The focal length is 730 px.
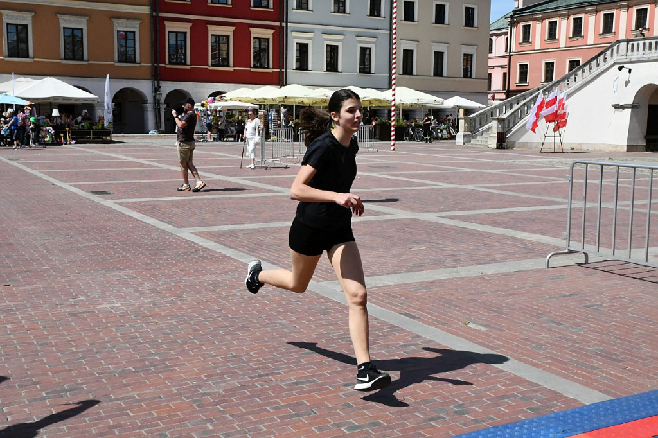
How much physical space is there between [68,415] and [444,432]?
208cm

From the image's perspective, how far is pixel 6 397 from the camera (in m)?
4.30

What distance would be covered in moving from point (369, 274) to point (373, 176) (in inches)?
442

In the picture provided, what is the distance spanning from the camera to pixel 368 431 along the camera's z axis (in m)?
3.91

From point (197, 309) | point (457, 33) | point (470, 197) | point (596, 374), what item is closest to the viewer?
point (596, 374)

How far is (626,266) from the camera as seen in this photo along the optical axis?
8.32 meters

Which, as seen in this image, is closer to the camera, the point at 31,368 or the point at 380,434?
the point at 380,434

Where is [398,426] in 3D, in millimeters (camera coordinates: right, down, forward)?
(380, 1134, 3982)

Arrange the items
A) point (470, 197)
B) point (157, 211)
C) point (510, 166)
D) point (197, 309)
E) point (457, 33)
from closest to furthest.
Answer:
point (197, 309)
point (157, 211)
point (470, 197)
point (510, 166)
point (457, 33)

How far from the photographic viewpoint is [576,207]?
509 inches

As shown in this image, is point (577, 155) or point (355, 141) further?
point (577, 155)

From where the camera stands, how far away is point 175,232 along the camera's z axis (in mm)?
9953

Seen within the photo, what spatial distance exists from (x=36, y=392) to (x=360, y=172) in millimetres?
16043

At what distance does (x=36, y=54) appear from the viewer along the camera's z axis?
41281mm

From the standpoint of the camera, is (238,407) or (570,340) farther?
(570,340)

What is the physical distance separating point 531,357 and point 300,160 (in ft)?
66.2

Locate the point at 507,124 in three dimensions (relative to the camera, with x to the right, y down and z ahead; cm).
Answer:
(848, -449, 3459)

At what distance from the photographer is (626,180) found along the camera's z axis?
17516 millimetres

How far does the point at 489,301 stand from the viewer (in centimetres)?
662

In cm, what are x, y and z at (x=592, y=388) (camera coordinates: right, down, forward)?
(164, 106, 454)

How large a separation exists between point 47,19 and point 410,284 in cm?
3979

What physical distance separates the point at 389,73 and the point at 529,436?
49061mm

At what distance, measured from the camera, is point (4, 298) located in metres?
6.55
